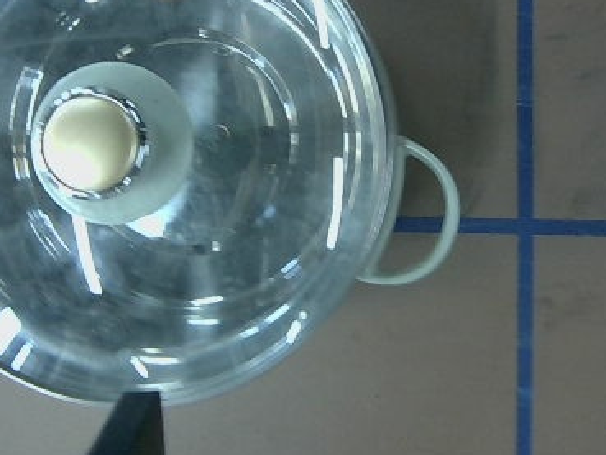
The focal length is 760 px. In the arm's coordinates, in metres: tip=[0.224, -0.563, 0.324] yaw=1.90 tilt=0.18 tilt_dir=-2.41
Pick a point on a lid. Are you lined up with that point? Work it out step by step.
Lid: at (137, 153)
Spot straight below the gripper: (390, 248)
Offset right in the picture ≈ -0.099 m
Offset up in the picture ≈ 0.058 m
Picture right, in the arm's axes = (cos(yaw), sin(yaw)) = (cos(1.90), sin(1.90)) = (-0.323, 0.946)
Picture up, in the arm's axes = (-sin(yaw), cos(yaw)) = (-0.946, -0.323)
Move = offset right × picture right + offset up × picture up = -0.099 × (-0.323, 0.946) + 0.058 × (-0.946, -0.323) = (-0.023, -0.112) m
Target = tip + move = (0.224, -0.563) + (-0.023, -0.112) = (0.201, -0.675) m
Length of the move = √((-0.023)² + (-0.112)²) = 0.114 m
Lined up (within 0.02 m)? 0.114 ≥ 0.02, so no
